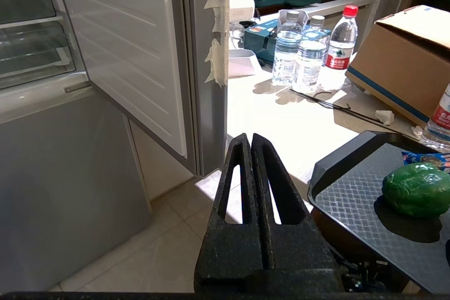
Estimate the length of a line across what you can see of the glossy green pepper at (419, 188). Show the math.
Physical span ~ 8.7 cm
Endpoints: (419, 162), (419, 217)
Span in the image = 217 - 162 = 55 px
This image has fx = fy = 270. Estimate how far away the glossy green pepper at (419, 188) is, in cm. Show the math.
Depth = focal length * physical span / span in the image = 270 * 8.7 / 55 = 42.7 cm
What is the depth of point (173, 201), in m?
1.489
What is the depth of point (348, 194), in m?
0.457
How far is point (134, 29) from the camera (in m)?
0.484
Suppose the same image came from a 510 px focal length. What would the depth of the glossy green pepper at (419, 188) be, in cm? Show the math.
Depth = focal length * physical span / span in the image = 510 * 8.7 / 55 = 80.7 cm
